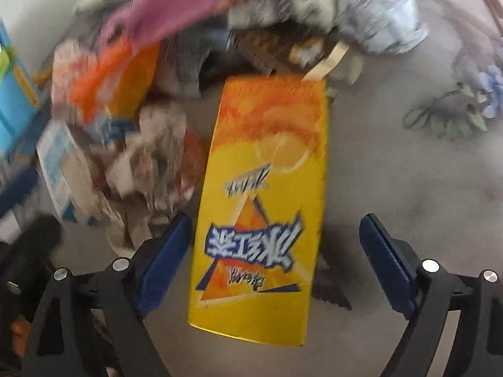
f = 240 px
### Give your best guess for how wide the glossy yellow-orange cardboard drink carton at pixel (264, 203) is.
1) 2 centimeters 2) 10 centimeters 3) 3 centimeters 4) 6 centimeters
4)

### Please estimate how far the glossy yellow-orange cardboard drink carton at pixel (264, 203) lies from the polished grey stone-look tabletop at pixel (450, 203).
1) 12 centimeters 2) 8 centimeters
1)

